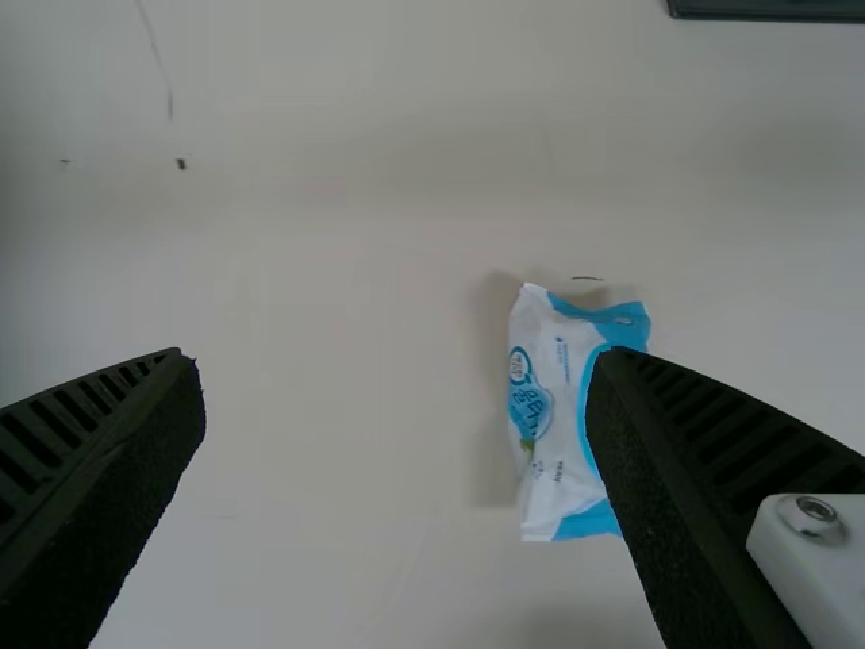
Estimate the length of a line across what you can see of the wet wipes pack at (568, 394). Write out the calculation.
Physical size ≈ 12.9 cm
Edges: (548, 539), (581, 310)
Apparent size = √((581 − 548)² + (539 − 310)²) = 231 px
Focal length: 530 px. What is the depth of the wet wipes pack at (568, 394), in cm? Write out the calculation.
Depth = focal length × physical size ÷ apparent size = 530 × 12.9 ÷ 231 = 29.6 cm
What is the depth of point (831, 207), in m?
0.413
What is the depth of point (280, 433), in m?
0.291
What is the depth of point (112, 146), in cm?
29.1
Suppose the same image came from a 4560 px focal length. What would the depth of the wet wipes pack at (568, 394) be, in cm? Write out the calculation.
Depth = focal length × physical size ÷ apparent size = 4560 × 12.9 ÷ 231 = 254.6 cm
